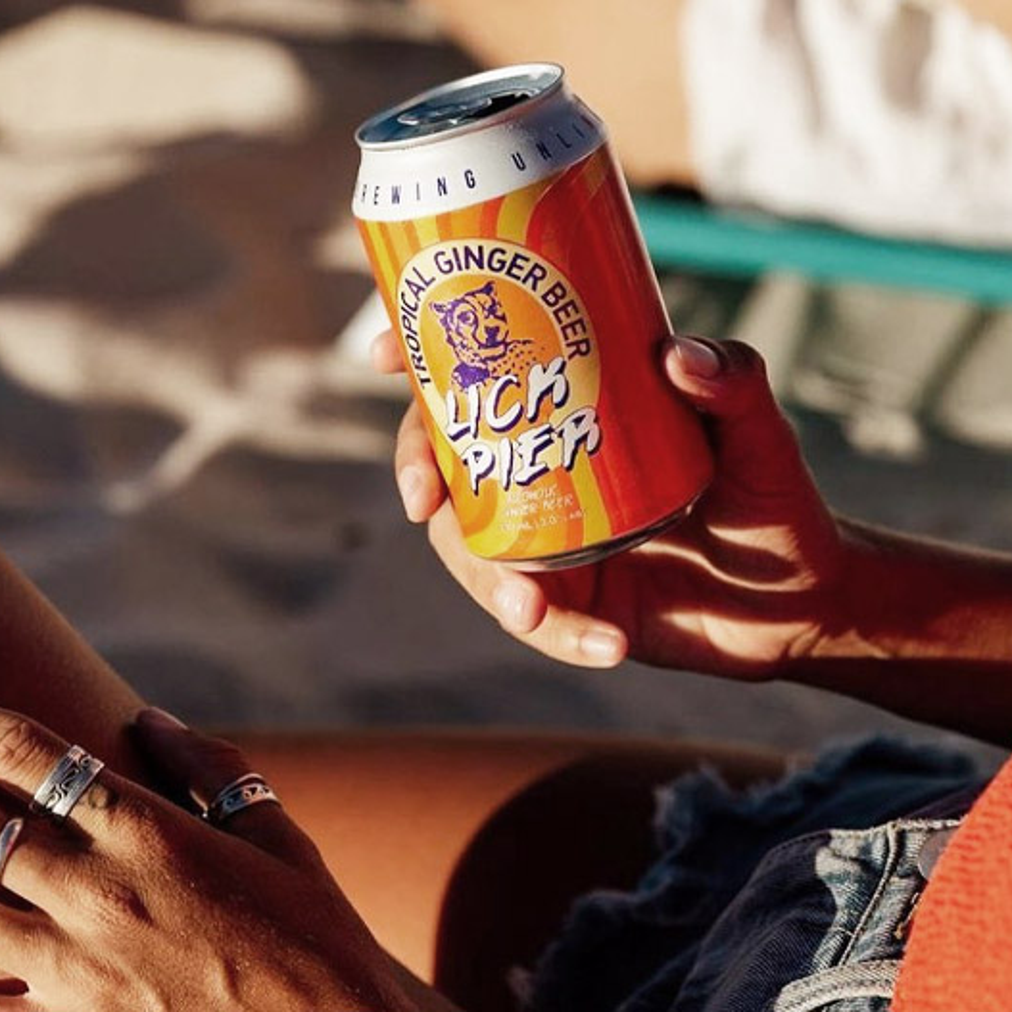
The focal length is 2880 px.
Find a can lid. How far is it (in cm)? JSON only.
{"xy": [459, 106], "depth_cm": 70.1}
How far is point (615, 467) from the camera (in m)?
0.694
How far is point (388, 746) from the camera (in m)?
0.826
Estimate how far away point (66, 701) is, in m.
0.709
